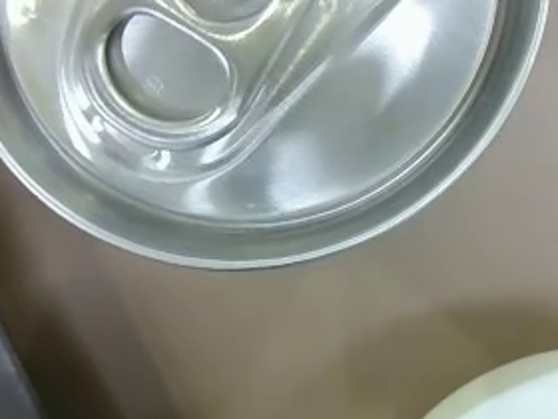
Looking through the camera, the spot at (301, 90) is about 159 millimeters away.
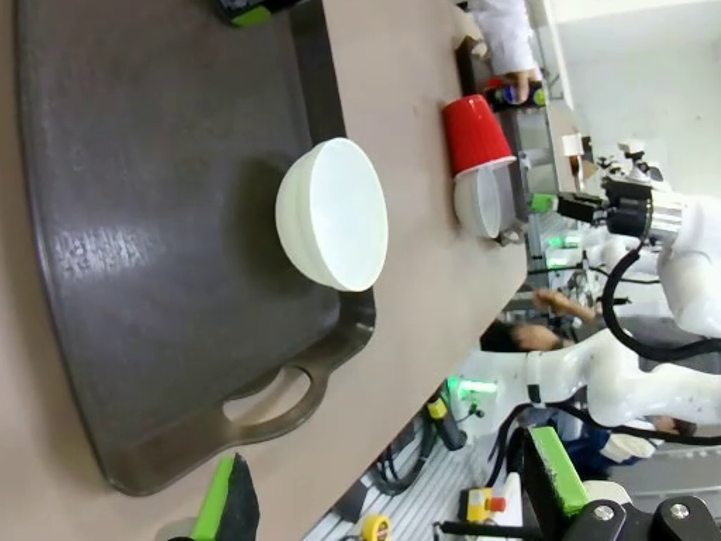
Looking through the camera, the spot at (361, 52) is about 524 millimeters away.
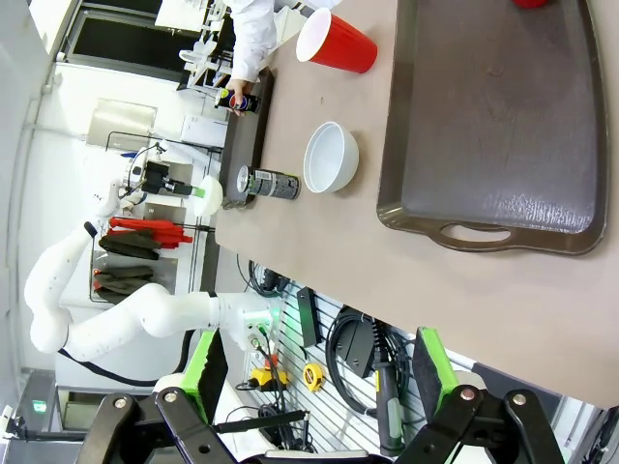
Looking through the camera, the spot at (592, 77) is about 225 millimeters away.
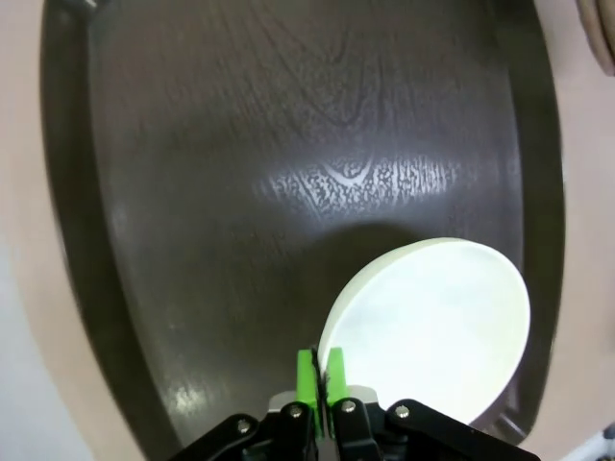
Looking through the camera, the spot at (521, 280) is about 140 millimeters away.
